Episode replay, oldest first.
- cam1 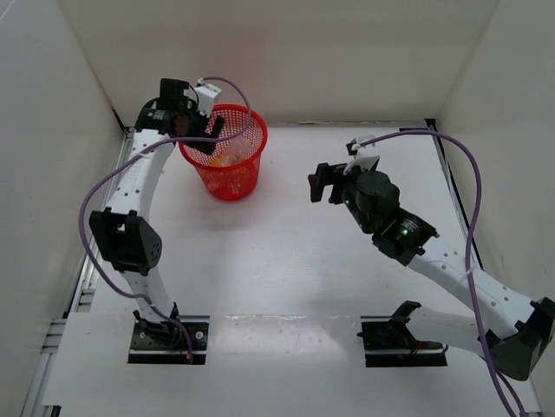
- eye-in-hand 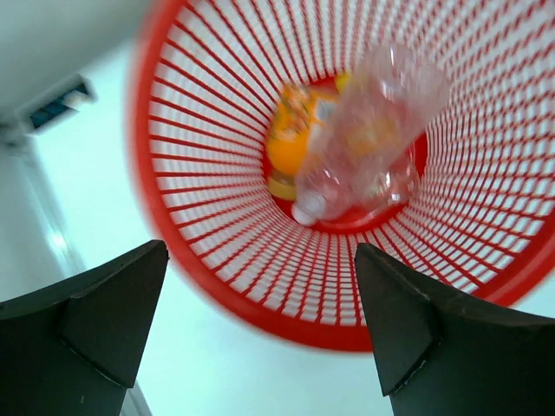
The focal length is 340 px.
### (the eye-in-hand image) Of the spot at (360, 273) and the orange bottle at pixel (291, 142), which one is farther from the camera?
the orange bottle at pixel (291, 142)

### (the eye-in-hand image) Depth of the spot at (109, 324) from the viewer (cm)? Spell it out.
ten centimetres

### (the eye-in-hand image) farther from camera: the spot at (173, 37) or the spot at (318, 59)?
the spot at (318, 59)

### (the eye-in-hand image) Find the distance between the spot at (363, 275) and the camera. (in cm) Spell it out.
fourteen centimetres

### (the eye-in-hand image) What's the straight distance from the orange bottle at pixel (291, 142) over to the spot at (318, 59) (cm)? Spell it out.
nine centimetres

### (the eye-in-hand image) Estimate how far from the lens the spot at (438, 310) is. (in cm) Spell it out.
eight centimetres

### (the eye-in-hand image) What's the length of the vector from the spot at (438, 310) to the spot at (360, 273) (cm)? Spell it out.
six centimetres

